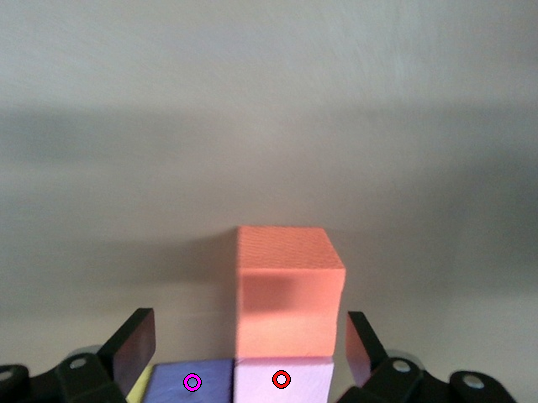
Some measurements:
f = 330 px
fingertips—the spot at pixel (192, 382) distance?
Roughly 126 mm.
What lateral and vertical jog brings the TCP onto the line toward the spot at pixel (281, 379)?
Needs 16 mm right and 47 mm down to point at the spot at pixel (281, 379).
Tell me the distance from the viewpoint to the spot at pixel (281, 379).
Its depth is about 197 mm.
